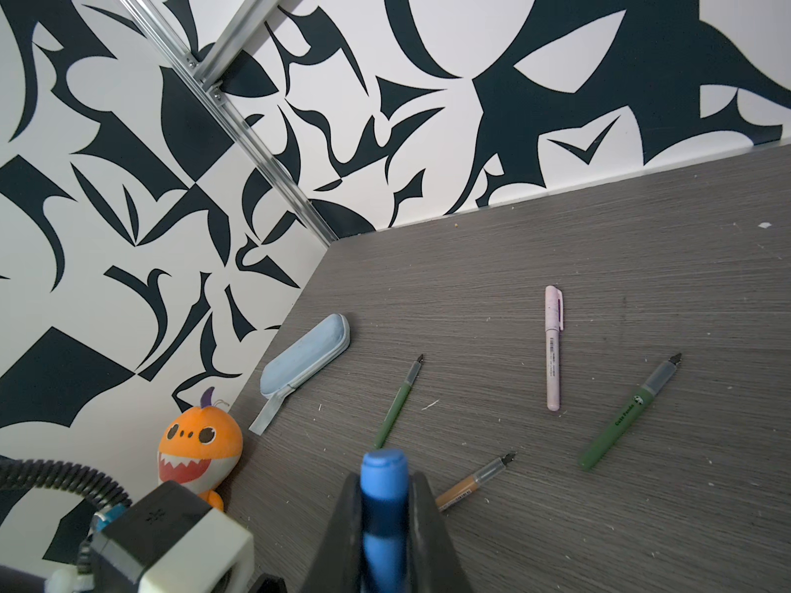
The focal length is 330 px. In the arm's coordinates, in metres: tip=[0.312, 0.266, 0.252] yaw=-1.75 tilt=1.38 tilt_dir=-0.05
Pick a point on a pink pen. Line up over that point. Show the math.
Pink pen: at (553, 349)
Going straight down, the gripper lands at: (390, 488)
Error right in the picture: about 0.052 m
Error up in the picture: about 0.190 m
Picture right, in the arm's axes = (cos(yaw), sin(yaw)) = (cos(-1.75), sin(-1.75)) = (-0.178, -0.984)
Picture up, in the arm's axes = (-sin(yaw), cos(yaw)) = (0.984, -0.178)
Move = error right * picture right + error up * picture up = 0.052 * (-0.178, -0.984) + 0.190 * (0.984, -0.178) = (0.178, -0.085) m
Target = tip + move = (0.312, 0.266) + (0.178, -0.085) = (0.490, 0.181) m
Length of the move = sqrt(0.178^2 + (-0.085)^2) = 0.197 m
Already lined up (within 0.02 m)? 0.197 >= 0.02, so no
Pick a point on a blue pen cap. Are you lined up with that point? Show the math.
Blue pen cap: at (383, 469)
Going straight down, the gripper lands at: (390, 488)
Error right in the picture: about 0.006 m, ignoring height (the point only appears left of the landing spot because of the viewpoint)
Error up in the picture: about -0.002 m
Picture right, in the arm's axes = (cos(yaw), sin(yaw)) = (cos(-1.75), sin(-1.75)) = (-0.178, -0.984)
Picture up, in the arm's axes = (-sin(yaw), cos(yaw)) = (0.984, -0.178)
Move = error right * picture right + error up * picture up = 0.006 * (-0.178, -0.984) + (-0.002) * (0.984, -0.178) = (-0.003, -0.006) m
Target = tip + move = (0.312, 0.266) + (-0.003, -0.006) = (0.309, 0.260) m
Length of the move = sqrt((-0.003)^2 + (-0.006)^2) = 0.007 m
Lined up (within 0.02 m)? 0.007 < 0.02, so yes
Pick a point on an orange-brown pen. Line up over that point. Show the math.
Orange-brown pen: at (476, 480)
Going straight down, the gripper lands at: (390, 488)
Error right in the picture: about -0.056 m, ignoring height (the point only appears right of the landing spot because of the viewpoint)
Error up in the picture: about 0.097 m
Picture right, in the arm's axes = (cos(yaw), sin(yaw)) = (cos(-1.75), sin(-1.75)) = (-0.178, -0.984)
Picture up, in the arm's axes = (-sin(yaw), cos(yaw)) = (0.984, -0.178)
Move = error right * picture right + error up * picture up = -0.056 * (-0.178, -0.984) + 0.097 * (0.984, -0.178) = (0.105, 0.038) m
Target = tip + move = (0.312, 0.266) + (0.105, 0.038) = (0.417, 0.304) m
Length of the move = sqrt(0.105^2 + 0.038^2) = 0.112 m
Already lined up (within 0.02 m)? 0.112 >= 0.02, so no
